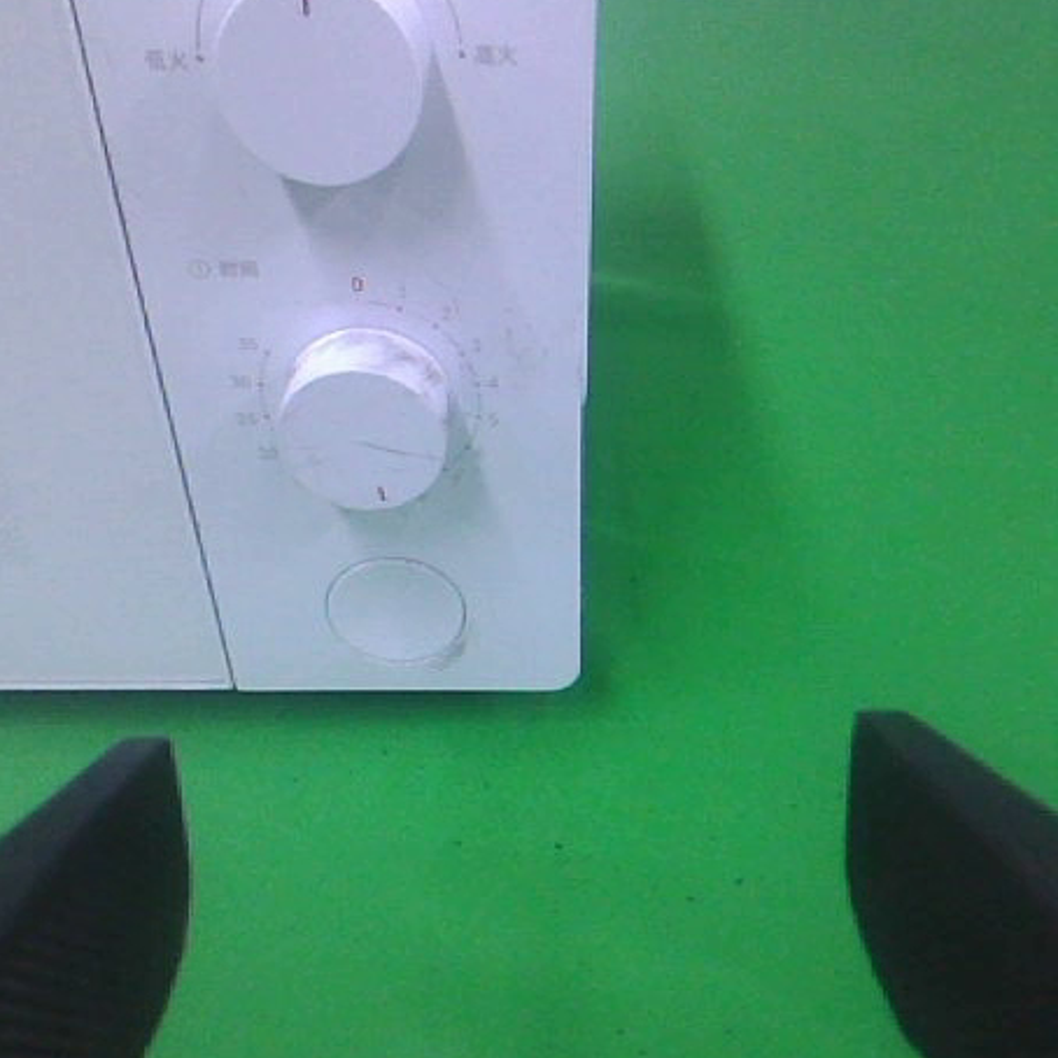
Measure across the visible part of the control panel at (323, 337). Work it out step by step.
Real span ≈ 9.3 cm
Edges: (152, 337), (586, 337)
Span in pixels = 586 − 152 = 434 px
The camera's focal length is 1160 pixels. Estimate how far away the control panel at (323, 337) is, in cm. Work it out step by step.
Distance from the camera = focal length × real span / span in pixels = 1160 × 9.3 / 434 = 24.9 cm
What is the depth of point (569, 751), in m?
0.314
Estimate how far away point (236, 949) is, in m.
0.271
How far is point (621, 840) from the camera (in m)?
0.292
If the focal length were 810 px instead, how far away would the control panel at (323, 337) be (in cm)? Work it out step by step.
Distance from the camera = focal length × real span / span in pixels = 810 × 9.3 / 434 = 17.4 cm
